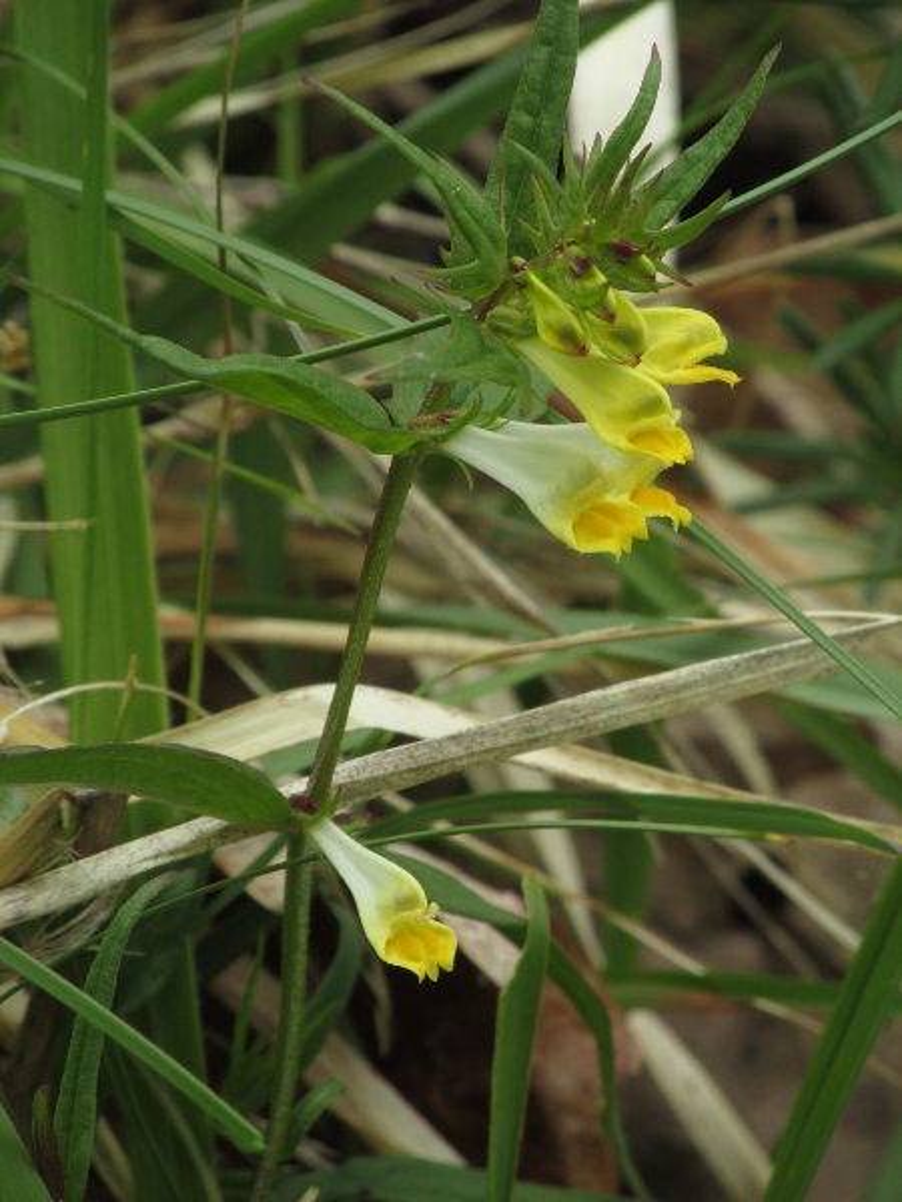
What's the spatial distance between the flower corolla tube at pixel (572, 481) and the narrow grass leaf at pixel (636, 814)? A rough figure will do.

Around 4 cm, point to point.

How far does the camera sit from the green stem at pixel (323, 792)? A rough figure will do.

Its depth is about 14 cm.

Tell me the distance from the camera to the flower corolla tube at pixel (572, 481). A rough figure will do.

14 cm.

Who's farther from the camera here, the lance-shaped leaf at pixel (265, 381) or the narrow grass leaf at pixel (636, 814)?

The narrow grass leaf.

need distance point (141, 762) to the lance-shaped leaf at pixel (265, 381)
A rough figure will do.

Around 3 cm, point to point.

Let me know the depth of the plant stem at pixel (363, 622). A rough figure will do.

14 cm from the camera.

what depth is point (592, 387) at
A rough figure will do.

13 cm, roughly.

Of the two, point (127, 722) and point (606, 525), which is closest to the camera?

Point (606, 525) sits closer.

